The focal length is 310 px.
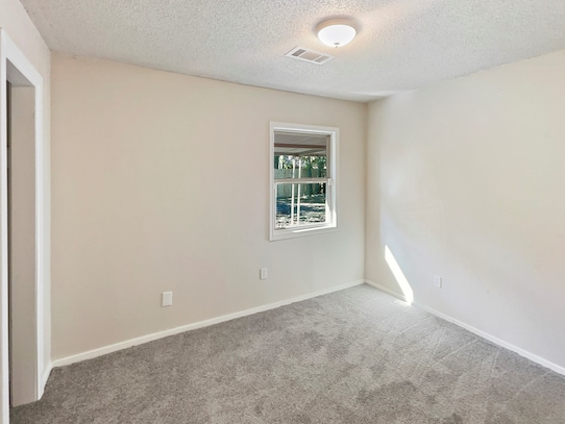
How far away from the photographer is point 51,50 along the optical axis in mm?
2421

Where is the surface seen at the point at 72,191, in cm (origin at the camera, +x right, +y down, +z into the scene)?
(-164, -16, 254)

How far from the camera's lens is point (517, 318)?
8.33ft

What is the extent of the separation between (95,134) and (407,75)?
2770 mm

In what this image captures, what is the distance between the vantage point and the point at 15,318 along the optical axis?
204cm

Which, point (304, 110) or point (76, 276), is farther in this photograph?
point (304, 110)

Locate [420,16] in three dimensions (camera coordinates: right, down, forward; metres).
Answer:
(0.83, -1.17, 1.82)

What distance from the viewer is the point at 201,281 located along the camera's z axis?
311cm

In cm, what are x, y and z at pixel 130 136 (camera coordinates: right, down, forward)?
(-128, -64, 271)

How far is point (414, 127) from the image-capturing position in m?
3.39

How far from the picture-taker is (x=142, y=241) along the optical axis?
9.24 feet

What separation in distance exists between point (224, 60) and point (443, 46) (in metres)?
1.69

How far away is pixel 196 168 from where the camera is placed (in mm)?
3017

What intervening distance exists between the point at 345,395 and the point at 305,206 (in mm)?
2247

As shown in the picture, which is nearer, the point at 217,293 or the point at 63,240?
the point at 63,240

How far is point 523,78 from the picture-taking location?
2409 millimetres

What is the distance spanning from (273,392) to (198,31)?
2.47 m

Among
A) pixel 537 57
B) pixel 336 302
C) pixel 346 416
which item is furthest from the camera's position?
pixel 336 302

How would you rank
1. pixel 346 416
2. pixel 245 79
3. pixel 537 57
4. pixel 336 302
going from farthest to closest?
pixel 336 302
pixel 245 79
pixel 537 57
pixel 346 416

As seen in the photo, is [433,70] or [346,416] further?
[433,70]

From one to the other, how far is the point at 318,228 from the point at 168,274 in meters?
1.78

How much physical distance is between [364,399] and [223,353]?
1196mm

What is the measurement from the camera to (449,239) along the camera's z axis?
309 cm
